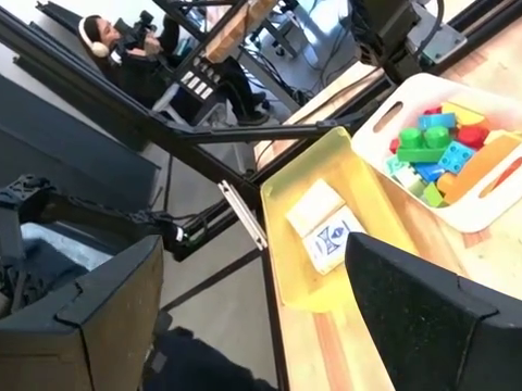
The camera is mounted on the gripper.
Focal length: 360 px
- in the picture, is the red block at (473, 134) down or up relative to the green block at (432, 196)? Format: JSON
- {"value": "up"}
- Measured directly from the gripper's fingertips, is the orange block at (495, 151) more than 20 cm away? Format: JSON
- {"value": true}
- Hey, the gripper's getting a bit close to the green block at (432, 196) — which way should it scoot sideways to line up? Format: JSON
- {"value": "right"}
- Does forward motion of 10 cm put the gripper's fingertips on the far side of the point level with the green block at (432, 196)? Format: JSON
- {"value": false}
